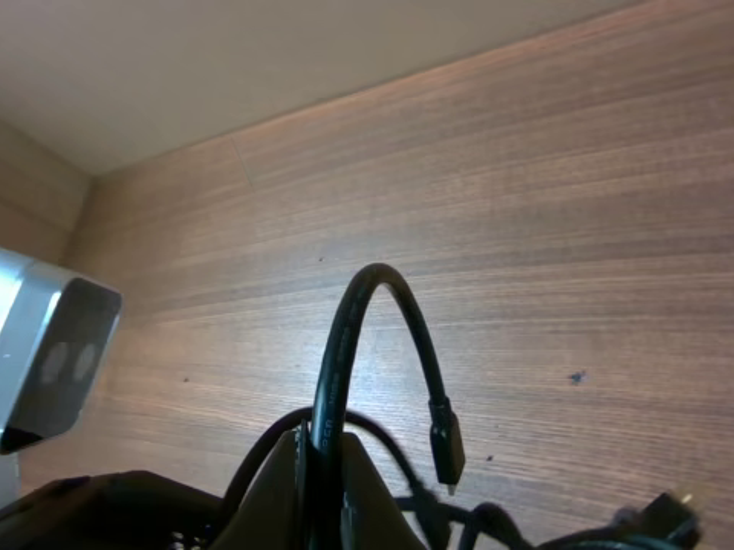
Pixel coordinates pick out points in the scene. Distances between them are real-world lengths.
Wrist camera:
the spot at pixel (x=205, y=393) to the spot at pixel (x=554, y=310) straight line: 34.3 centimeters
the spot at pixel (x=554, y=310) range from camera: 36.4 centimeters
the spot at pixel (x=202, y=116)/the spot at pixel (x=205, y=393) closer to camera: the spot at pixel (x=205, y=393)
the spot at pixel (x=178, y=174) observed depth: 69.8 centimeters
